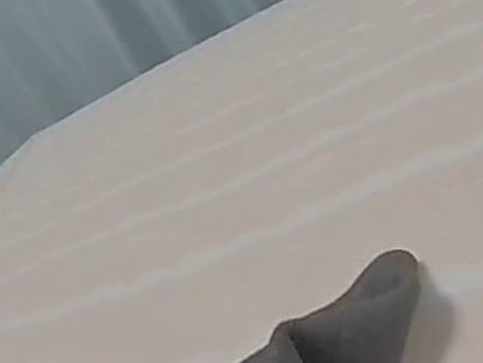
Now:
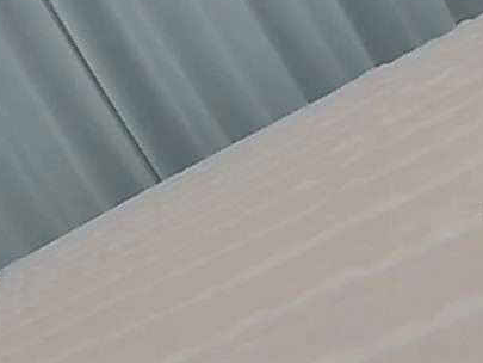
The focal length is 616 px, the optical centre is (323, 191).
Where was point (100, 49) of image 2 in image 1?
out of view
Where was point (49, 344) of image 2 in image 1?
[92, 189]
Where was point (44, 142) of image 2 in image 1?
[73, 13]
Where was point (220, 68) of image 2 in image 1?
out of view
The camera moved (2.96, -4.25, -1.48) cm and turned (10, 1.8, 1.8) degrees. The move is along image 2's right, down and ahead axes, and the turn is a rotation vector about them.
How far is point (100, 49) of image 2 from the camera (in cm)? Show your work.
In image 1: out of view, so can't triangulate
Estimated depth ~ 134.5 cm
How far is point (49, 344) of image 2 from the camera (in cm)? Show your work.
In image 1: (92, 189)
Lens distortion: too large to triangulate
Estimated depth ~ 50.9 cm
